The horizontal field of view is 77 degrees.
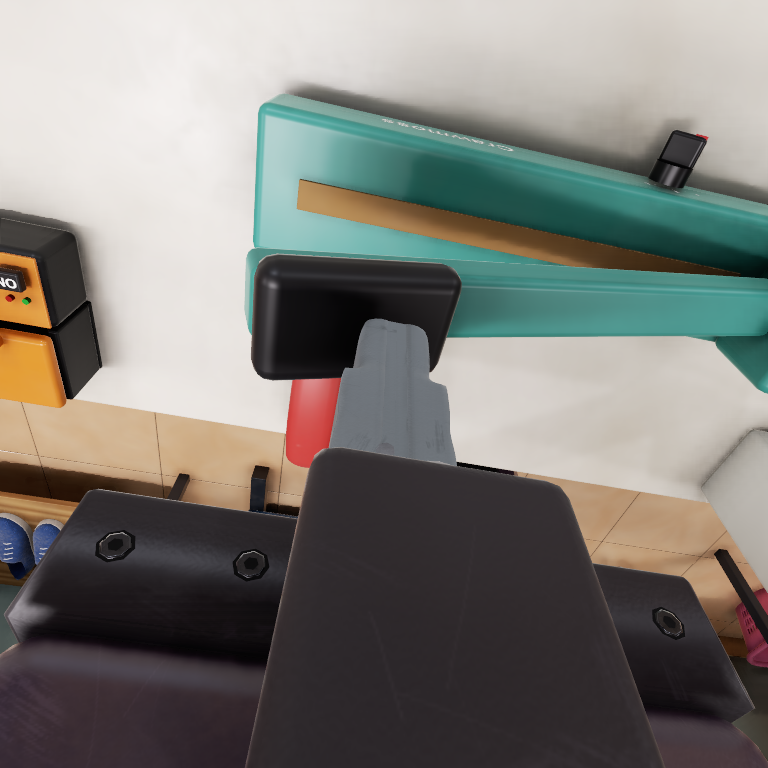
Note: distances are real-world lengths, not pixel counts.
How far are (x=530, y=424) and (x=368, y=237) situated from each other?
23.4cm

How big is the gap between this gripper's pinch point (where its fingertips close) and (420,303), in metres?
0.022

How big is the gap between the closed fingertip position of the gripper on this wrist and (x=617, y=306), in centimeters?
12.1

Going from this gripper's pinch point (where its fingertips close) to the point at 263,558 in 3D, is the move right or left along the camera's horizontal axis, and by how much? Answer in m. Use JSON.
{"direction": "left", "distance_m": 0.018}

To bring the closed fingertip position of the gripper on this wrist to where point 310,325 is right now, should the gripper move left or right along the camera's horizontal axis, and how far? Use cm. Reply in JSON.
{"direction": "left", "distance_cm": 2.4}

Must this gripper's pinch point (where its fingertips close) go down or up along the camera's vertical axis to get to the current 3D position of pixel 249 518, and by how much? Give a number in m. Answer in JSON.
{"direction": "down", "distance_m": 0.028}

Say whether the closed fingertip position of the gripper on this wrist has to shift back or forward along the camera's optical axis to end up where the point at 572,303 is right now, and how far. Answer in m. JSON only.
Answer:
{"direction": "forward", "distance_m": 0.048}

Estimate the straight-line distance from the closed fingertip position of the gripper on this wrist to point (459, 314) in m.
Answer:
0.047

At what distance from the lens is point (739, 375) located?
389 mm

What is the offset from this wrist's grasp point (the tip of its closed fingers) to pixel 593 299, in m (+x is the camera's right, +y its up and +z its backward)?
(0.089, 0.028, -0.050)

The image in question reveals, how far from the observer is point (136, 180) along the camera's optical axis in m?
0.312

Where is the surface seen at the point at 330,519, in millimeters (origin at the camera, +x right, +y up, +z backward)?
(-5, -13, -48)

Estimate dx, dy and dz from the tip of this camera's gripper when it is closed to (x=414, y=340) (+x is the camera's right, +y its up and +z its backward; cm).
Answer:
(0.8, 0.4, 1.7)

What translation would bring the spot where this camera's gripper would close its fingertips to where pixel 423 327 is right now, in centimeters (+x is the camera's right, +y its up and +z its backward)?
(1.2, 1.1, -1.0)

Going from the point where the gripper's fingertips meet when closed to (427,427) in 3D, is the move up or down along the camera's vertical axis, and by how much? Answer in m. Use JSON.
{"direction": "down", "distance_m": 0.018}

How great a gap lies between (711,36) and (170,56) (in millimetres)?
296

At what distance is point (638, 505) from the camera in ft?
5.752

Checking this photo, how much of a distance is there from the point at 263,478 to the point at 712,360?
1.464 m

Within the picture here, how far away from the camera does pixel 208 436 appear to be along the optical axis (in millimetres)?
1608

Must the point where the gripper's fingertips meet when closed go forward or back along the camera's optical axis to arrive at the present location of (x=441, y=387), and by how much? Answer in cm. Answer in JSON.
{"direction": "back", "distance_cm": 3.3}
